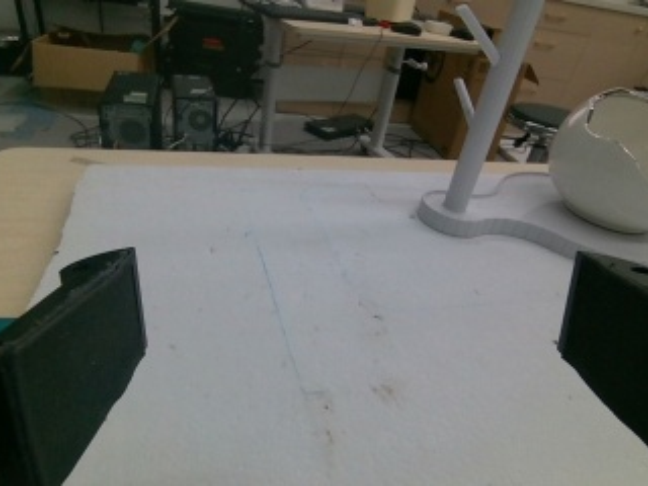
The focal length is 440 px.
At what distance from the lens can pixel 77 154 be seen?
0.43 metres

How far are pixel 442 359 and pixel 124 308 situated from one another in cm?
20.7

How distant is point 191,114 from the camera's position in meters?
1.58

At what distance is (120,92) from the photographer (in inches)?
56.74

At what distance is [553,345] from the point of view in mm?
278

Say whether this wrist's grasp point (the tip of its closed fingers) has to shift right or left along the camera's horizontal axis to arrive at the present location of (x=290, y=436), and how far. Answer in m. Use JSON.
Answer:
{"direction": "left", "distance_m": 0.021}

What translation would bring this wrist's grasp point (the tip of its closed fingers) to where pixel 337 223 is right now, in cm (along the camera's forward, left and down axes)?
(24.5, -0.5, -2.3)

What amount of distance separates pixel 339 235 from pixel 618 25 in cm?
326.1

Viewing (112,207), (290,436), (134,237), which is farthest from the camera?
(112,207)

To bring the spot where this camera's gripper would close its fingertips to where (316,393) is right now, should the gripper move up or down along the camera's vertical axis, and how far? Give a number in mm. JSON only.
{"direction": "down", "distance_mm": 67}

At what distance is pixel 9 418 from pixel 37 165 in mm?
429

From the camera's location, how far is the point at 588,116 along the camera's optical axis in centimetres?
38.3

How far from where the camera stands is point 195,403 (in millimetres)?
201

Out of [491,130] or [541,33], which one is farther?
[541,33]

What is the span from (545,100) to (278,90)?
193.8 centimetres

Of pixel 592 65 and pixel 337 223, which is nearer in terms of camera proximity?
pixel 337 223

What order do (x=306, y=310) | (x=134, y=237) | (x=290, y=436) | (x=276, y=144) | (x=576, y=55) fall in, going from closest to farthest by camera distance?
1. (x=290, y=436)
2. (x=306, y=310)
3. (x=134, y=237)
4. (x=276, y=144)
5. (x=576, y=55)

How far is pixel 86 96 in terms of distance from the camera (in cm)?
224.1

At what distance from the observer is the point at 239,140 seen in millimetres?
2043

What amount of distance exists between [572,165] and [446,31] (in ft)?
4.92

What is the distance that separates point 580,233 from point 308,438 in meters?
0.31

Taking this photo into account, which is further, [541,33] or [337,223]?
[541,33]

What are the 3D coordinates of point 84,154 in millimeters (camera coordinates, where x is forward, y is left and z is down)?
(432, 241, -89)

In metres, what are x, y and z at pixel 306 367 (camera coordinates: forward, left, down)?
(0.230, 0.009, 0.065)

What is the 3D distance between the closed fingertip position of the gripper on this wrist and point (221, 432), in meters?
0.12

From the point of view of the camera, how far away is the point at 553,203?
1.397ft

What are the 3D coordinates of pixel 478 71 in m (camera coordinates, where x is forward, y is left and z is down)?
(2.144, -0.746, -0.828)
